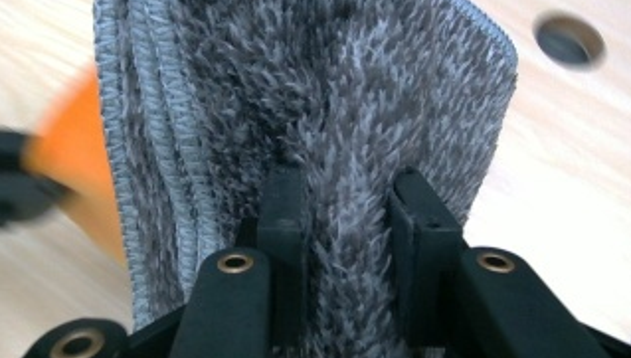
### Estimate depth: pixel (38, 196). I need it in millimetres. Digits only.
140

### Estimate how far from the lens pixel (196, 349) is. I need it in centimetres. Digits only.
5.2

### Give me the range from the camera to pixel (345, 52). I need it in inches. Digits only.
3.4

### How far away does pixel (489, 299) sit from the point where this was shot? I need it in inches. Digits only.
2.4

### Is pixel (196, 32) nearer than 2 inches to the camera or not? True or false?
False.

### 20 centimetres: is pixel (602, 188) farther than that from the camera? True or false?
True.

